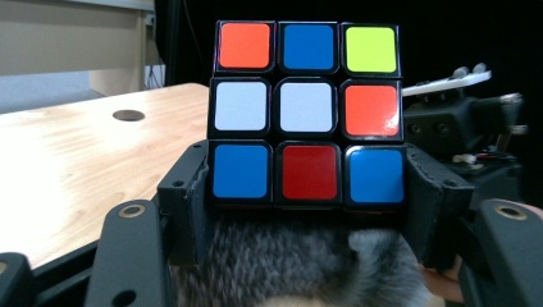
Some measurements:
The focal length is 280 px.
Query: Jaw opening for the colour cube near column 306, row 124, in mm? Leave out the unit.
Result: 61
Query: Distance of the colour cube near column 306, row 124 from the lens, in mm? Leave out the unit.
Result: 86
